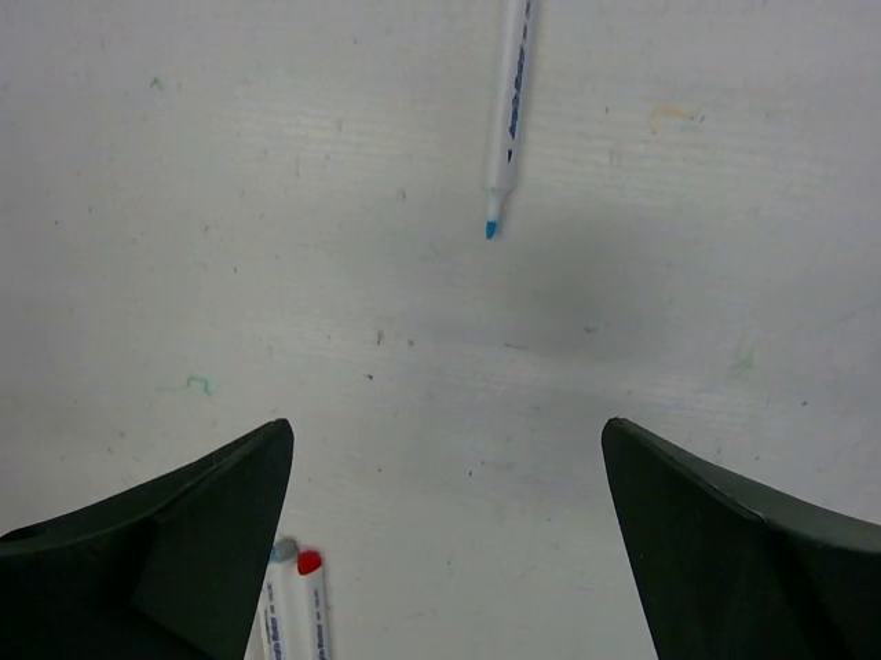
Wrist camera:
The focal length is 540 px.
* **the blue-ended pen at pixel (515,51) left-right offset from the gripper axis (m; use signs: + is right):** 0.026
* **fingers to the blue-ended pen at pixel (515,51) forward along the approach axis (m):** 0.134
